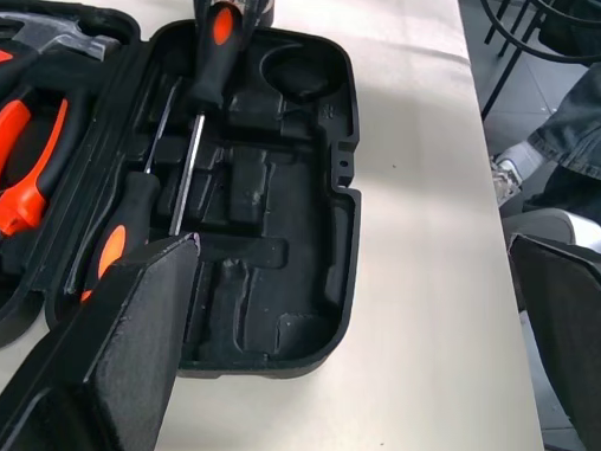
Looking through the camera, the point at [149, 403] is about three inches away.
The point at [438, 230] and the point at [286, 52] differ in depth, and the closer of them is the point at [438, 230].
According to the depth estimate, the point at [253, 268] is nine inches from the camera.
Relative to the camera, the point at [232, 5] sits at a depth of twelve inches.
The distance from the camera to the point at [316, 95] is twelve inches.
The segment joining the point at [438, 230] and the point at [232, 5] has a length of eight inches.
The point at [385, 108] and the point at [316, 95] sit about two inches from each other.
